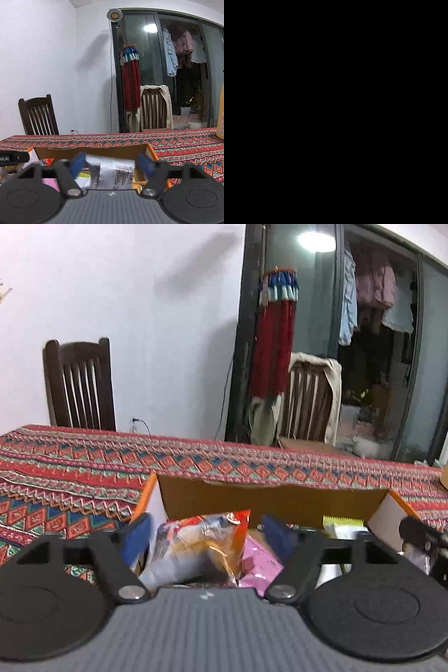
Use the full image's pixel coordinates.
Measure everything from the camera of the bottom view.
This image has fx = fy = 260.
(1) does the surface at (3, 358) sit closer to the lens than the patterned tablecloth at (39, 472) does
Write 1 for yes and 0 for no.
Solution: 0
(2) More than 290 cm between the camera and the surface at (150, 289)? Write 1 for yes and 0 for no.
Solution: 0
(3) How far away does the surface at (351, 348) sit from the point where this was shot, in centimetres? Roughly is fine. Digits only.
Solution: 303
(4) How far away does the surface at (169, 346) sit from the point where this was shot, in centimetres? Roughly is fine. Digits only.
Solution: 166
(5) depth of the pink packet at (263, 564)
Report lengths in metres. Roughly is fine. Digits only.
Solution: 0.19
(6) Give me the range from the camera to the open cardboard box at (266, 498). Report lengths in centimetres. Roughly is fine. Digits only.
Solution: 30
